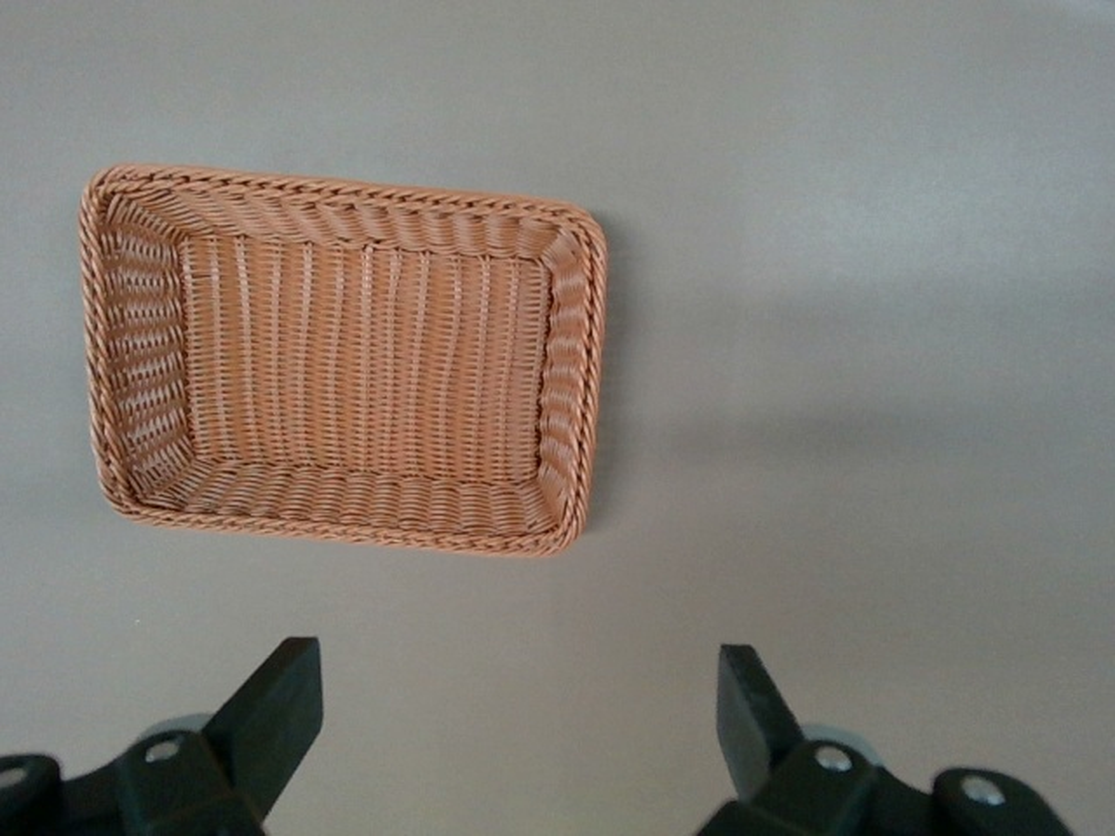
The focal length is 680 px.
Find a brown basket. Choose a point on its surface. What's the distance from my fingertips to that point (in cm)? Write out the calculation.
Where the fingertips would meet: pixel (520, 680), depth: about 16.4 cm
Brown basket: pixel (331, 357), depth: about 51.2 cm
Ahead = object depth - fingertip depth = 51.2 - 16.4 = 34.8 cm
Right of the fingertips: about -16.5 cm
Down from the fingertips: about -11.4 cm
Total distance = sqrt(ahead^2 + right^2 + down^2) = sqrt(34.8^2 + (-16.5)^2 + (-11.4)^2) = 40.2 cm
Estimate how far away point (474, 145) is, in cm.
48.6
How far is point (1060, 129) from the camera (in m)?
0.490
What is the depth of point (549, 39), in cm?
47.3
